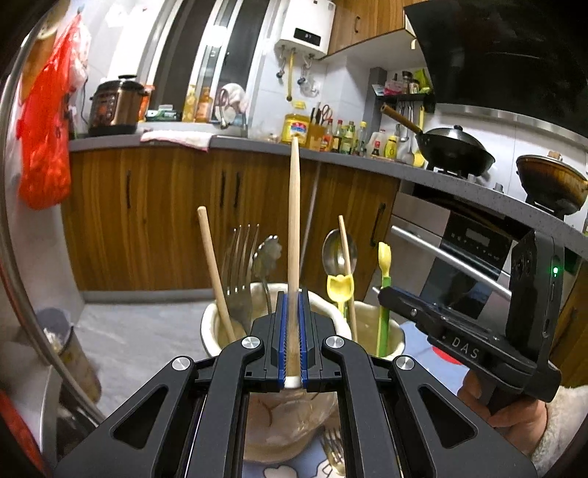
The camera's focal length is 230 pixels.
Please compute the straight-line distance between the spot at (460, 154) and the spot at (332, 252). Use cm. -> ~75.4cm
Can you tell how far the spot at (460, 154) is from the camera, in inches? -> ~23.6in
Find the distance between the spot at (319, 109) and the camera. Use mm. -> ~1279mm
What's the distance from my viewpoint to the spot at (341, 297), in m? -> ~0.199m
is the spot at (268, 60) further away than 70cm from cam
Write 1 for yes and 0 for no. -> 1
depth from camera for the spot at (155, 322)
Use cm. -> ~84.7cm
